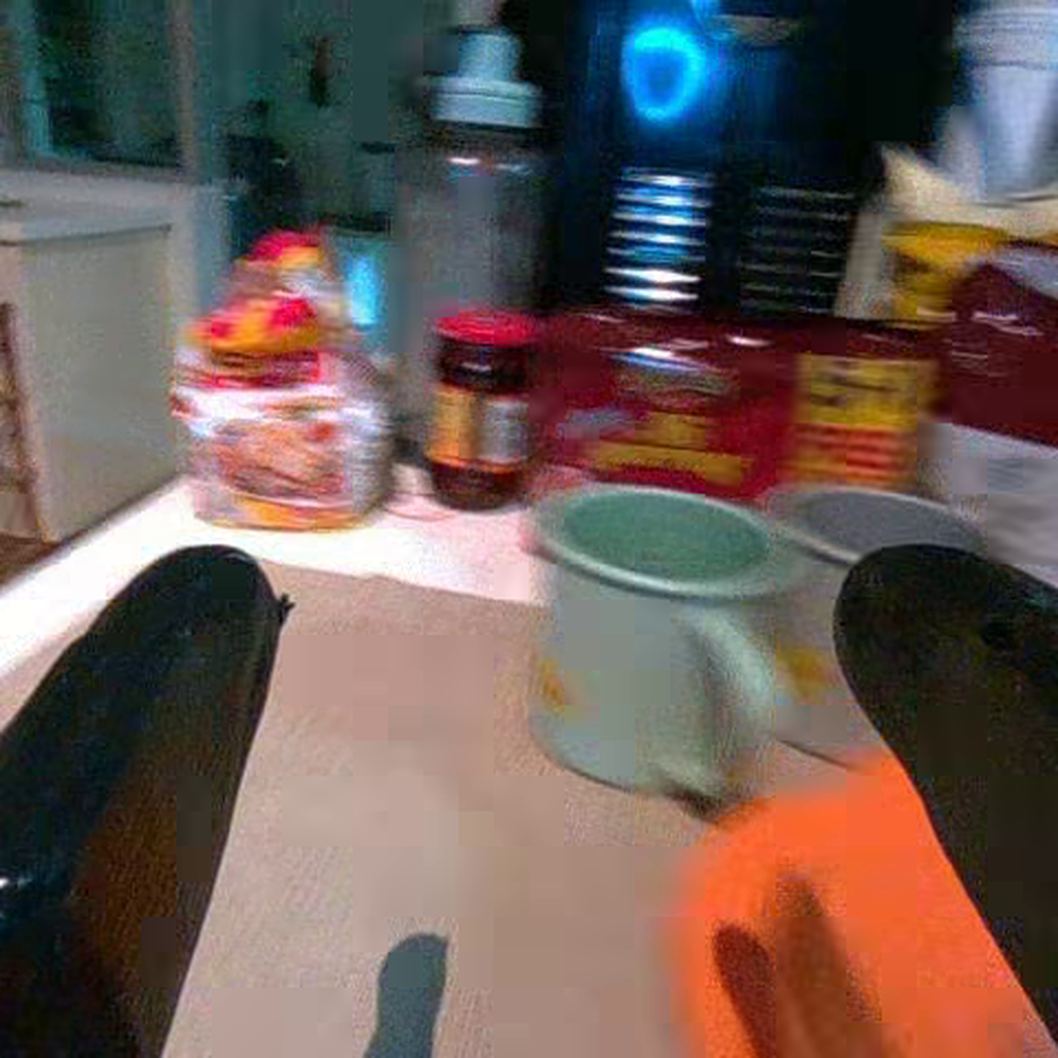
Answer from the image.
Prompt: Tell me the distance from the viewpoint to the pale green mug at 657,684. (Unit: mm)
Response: Estimated at 274 mm.

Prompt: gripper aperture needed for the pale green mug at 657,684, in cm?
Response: About 7.0 cm.

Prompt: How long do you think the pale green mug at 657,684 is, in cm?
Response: 10.6 cm end to end.

